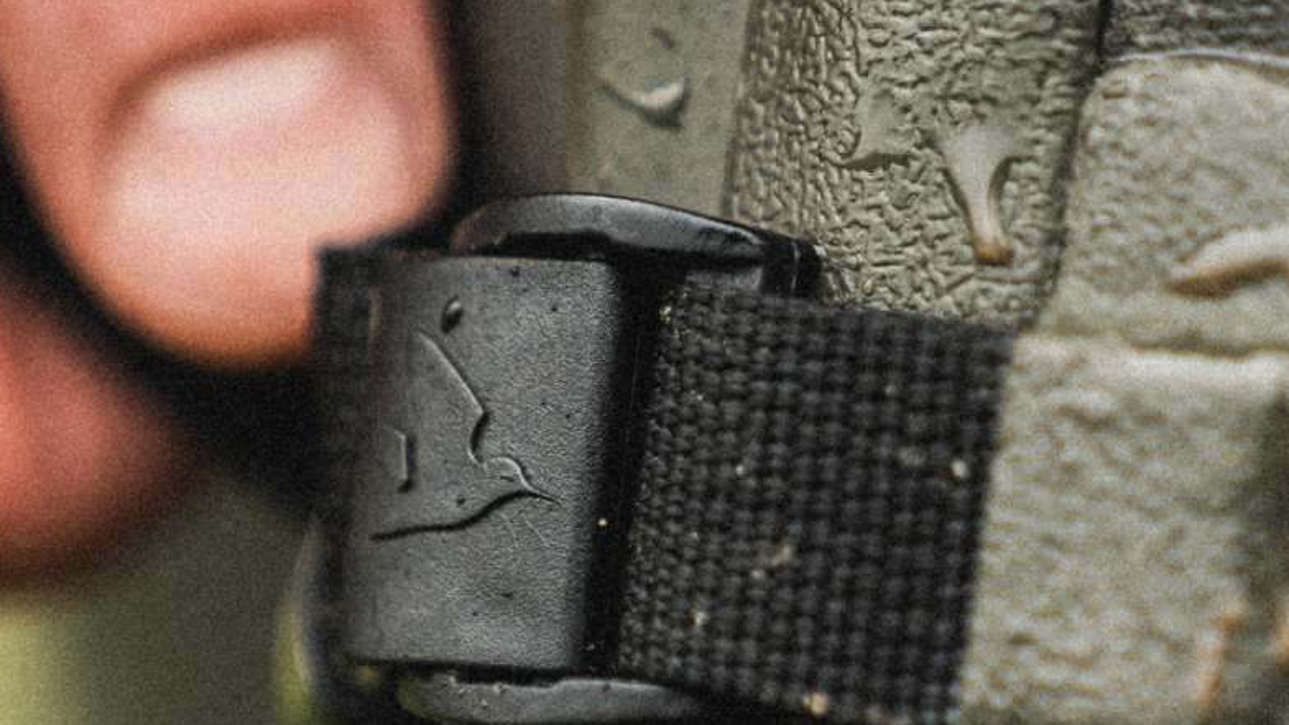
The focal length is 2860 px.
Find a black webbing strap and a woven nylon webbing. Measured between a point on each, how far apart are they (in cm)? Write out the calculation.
Black webbing strap: pixel (691, 469), depth ≈ 13.7 cm
Woven nylon webbing: pixel (811, 507), depth ≈ 13.5 cm
Offset in the image plane ≈ 0.6 cm
Depth offset = 13.7 - 13.5 = 0.2 cm
Distance = √(offset in the image plane² + depth offset²) = √(0.6² + 0.2²) = 0.6 cm
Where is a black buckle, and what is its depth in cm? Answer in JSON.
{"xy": [522, 452], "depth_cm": 13.7}
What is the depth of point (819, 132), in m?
0.138
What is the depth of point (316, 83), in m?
0.182
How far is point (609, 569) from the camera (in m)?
0.138
